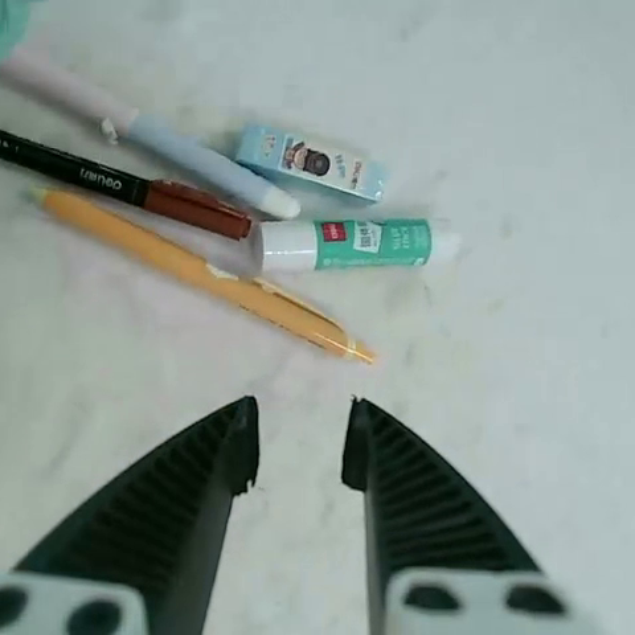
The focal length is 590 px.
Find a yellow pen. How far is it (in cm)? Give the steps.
Position in the image: (203, 271)
Opposite edges: (33, 191), (374, 353)
Apparent size = √((374 − 33)² + (353 − 191)²) = 378 px
Real size ≈ 15.6 cm
Distance = focal length × real size / apparent size = 590 × 15.6 / 378 = 24.3 cm
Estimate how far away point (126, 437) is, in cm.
23.5
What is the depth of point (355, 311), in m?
0.27
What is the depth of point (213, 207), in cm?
24.1
